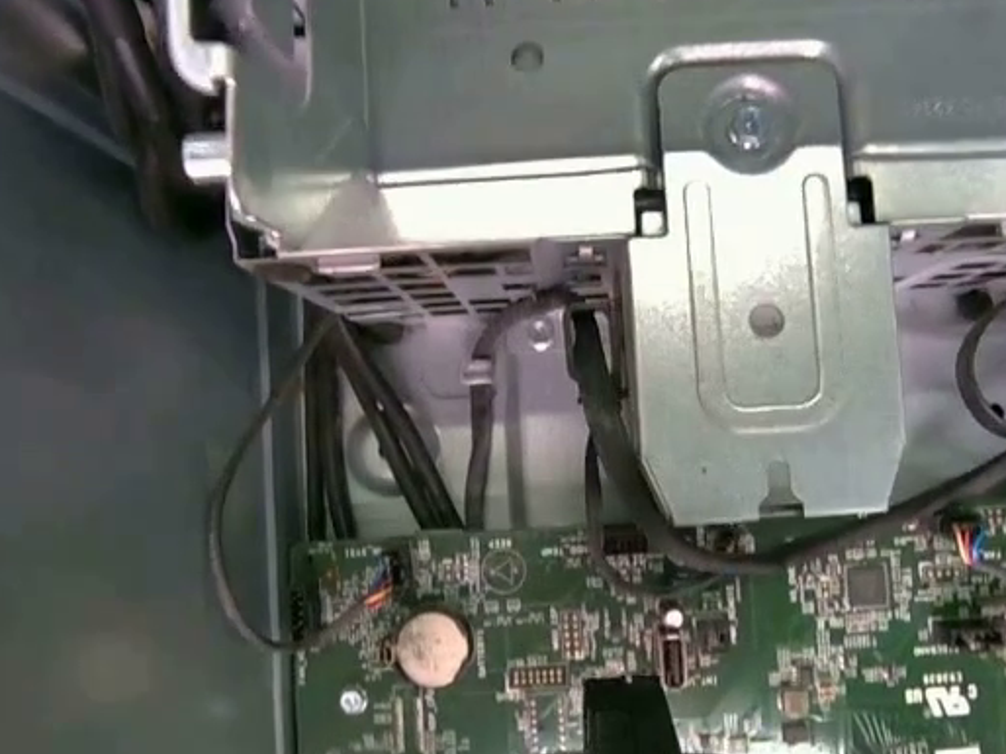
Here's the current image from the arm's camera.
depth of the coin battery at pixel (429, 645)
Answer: 211 mm
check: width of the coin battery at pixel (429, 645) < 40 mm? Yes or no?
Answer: yes
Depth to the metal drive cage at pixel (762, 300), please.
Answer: 141 mm
